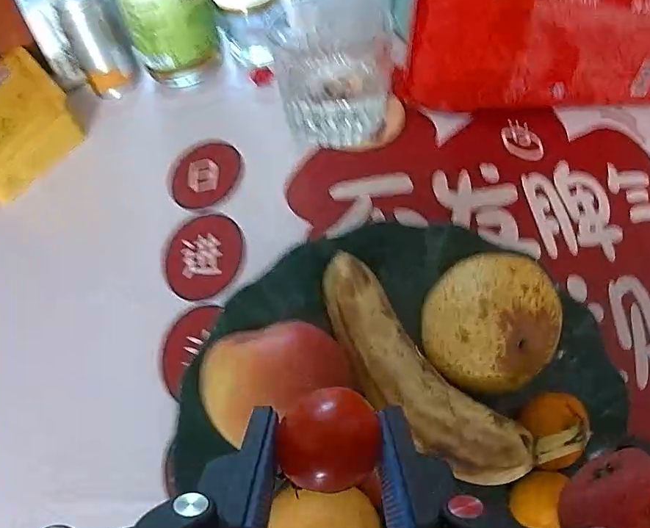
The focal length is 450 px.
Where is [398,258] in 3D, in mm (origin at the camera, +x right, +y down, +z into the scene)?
(40, -3, 248)

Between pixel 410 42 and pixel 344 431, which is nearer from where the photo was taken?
pixel 344 431

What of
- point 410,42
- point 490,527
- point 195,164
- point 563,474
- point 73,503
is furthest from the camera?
point 195,164

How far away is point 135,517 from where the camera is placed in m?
0.206

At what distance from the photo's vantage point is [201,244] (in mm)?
286

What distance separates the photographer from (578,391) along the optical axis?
21.2cm

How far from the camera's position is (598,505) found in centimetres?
9.0

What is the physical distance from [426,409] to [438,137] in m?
0.209

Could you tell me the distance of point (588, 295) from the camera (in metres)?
0.255

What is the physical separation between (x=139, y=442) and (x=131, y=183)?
18.9 cm

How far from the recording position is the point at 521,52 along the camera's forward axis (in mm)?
268

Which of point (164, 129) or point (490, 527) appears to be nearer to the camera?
point (490, 527)

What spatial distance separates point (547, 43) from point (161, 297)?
1.020 feet

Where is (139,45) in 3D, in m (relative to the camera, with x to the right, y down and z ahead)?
(-0.154, -0.187, 0.325)

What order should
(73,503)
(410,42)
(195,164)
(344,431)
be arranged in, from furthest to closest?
1. (195,164)
2. (410,42)
3. (73,503)
4. (344,431)

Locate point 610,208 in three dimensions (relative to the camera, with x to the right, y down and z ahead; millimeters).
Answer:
(212, -46, 286)

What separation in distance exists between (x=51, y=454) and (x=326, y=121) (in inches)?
11.25

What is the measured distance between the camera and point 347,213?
291 millimetres

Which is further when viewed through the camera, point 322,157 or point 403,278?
point 322,157

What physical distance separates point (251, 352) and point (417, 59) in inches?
9.10

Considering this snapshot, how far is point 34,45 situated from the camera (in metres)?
0.373

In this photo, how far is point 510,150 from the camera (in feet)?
1.024

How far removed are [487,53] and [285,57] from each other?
0.134 m
